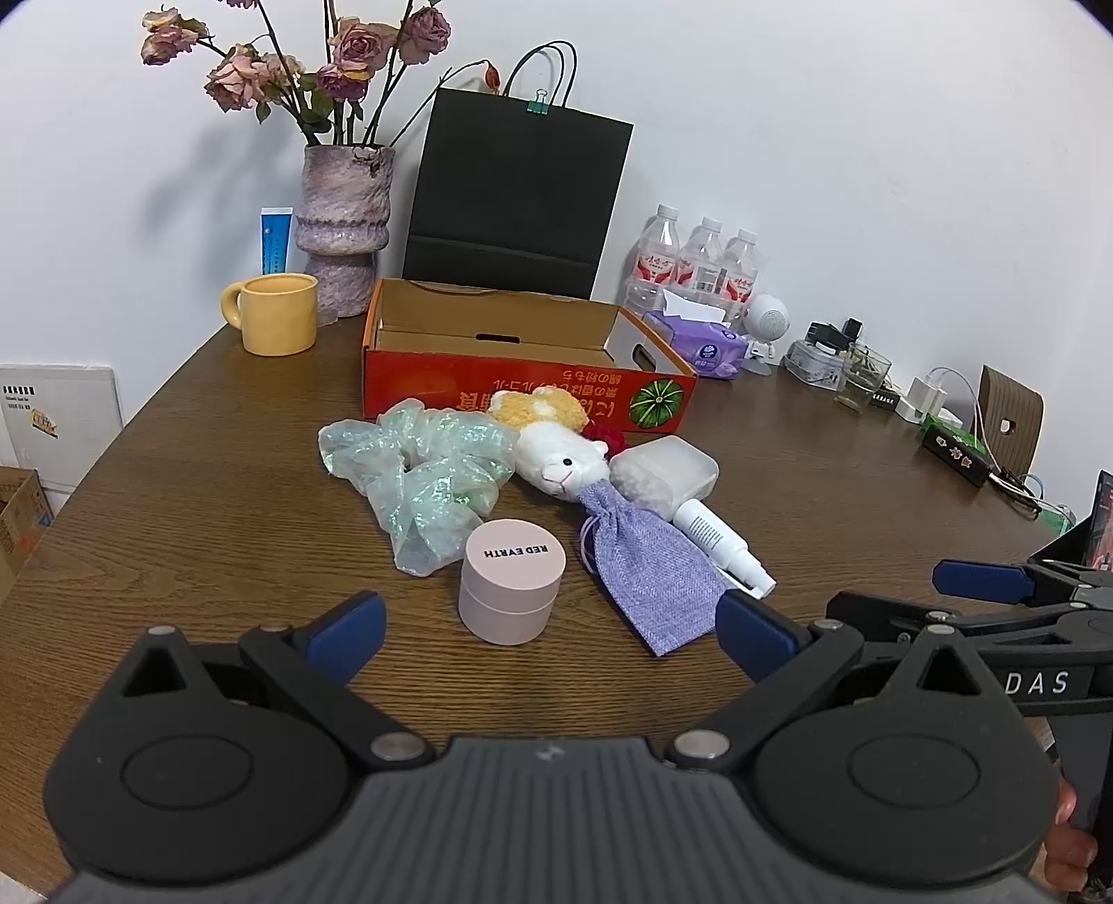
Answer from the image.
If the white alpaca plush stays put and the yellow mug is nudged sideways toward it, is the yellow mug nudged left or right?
right
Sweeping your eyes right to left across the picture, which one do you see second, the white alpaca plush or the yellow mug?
the yellow mug
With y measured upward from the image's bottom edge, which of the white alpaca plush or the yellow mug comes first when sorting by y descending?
the yellow mug
